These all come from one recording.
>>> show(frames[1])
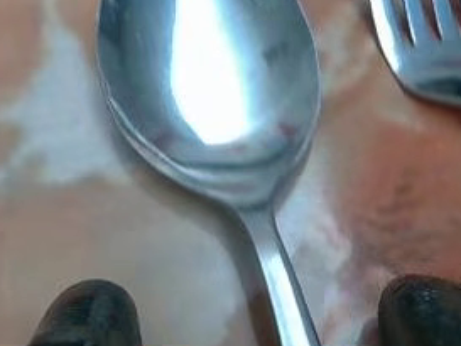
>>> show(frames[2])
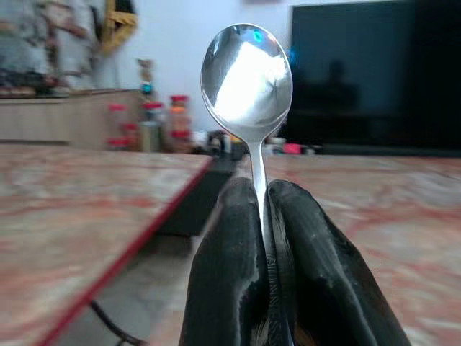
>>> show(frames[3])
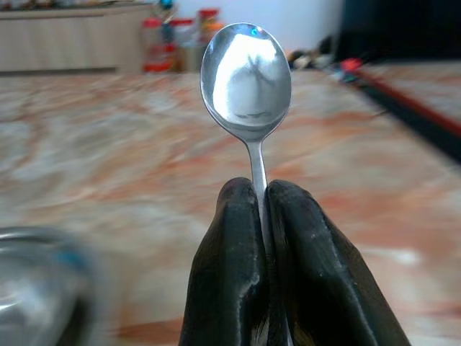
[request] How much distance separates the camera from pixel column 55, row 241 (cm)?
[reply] 18.9 centimeters
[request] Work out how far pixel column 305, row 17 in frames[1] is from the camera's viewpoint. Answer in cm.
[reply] 14.3 centimeters
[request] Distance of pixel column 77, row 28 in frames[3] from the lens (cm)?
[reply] 87.6 centimeters
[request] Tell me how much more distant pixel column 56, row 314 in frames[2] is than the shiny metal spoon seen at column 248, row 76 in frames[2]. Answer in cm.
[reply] 17.5 centimeters
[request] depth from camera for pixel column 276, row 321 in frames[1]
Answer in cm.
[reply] 10.0 centimeters
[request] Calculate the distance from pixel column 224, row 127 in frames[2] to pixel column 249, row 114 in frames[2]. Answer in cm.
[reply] 1.2 centimeters
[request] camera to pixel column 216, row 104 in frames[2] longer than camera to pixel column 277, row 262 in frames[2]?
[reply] yep
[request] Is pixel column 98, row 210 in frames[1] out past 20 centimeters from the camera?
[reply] nope
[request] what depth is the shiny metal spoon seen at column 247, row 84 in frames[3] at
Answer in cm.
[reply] 12.9 centimeters
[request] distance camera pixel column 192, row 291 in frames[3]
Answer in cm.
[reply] 6.0 centimeters
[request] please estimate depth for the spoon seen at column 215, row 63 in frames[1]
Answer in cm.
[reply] 13.3 centimeters
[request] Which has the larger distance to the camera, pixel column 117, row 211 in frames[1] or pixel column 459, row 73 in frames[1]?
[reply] pixel column 459, row 73 in frames[1]
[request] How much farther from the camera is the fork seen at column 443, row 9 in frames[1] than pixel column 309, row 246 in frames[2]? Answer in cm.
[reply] 8.3 centimeters
